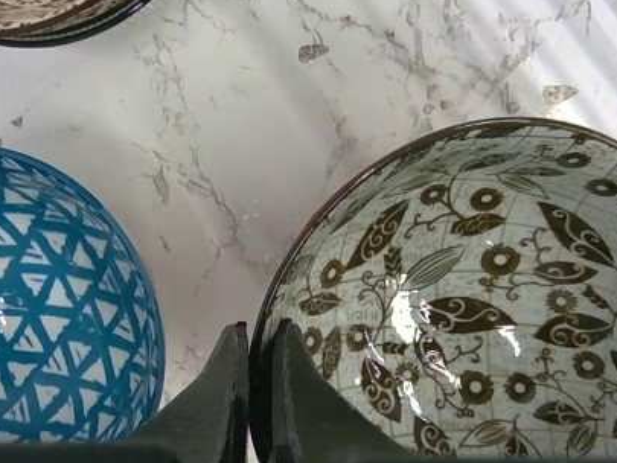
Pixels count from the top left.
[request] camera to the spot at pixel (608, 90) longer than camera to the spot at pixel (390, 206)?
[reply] Yes.
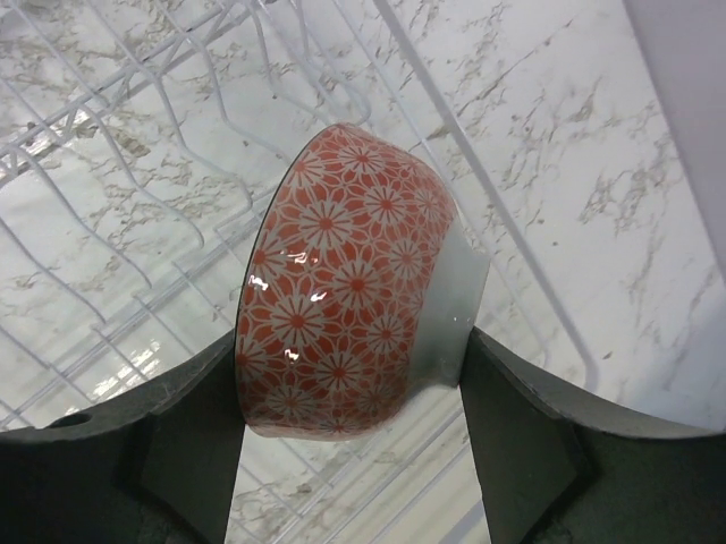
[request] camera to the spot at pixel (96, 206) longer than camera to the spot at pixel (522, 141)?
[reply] No.
